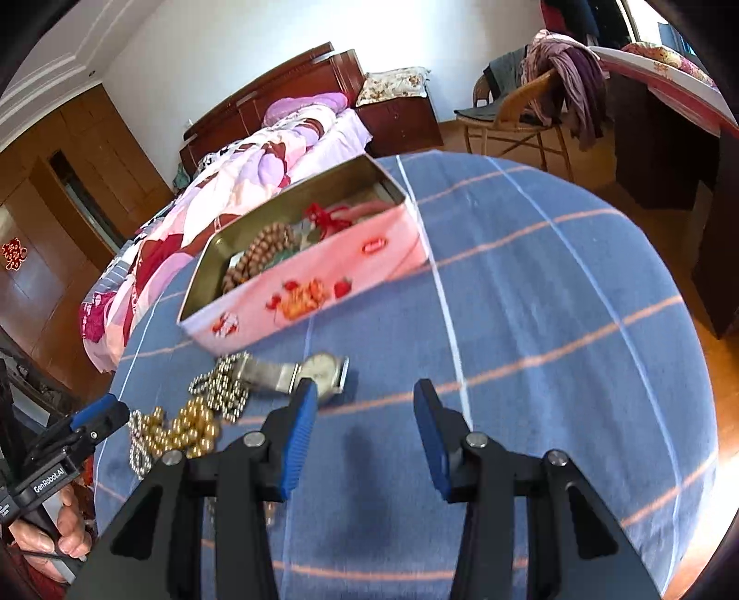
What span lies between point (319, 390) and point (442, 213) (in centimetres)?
16.6

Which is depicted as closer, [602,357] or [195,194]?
[602,357]

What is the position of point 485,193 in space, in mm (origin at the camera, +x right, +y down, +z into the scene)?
(103, -101, 204)

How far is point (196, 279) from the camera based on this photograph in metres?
0.234

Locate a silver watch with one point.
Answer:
(294, 370)

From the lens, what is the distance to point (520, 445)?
9.6 cm

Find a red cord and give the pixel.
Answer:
(326, 214)

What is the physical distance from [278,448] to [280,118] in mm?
2146

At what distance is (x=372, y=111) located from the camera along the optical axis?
1616 mm

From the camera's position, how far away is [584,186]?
3.154ft

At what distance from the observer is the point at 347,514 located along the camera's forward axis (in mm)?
107

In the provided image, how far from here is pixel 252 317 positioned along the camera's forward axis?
194 mm

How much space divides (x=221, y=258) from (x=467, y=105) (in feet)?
7.701

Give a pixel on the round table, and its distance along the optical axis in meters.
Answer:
[532, 300], 0.135 meters

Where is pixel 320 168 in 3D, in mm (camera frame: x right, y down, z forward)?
(-185, -662, 1150)

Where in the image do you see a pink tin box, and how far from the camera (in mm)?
[304,282], 183 mm

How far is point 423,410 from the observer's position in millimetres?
98

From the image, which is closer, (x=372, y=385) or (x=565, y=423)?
(x=565, y=423)

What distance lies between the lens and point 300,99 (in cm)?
155.7

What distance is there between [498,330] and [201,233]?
0.743 metres

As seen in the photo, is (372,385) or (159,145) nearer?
(372,385)
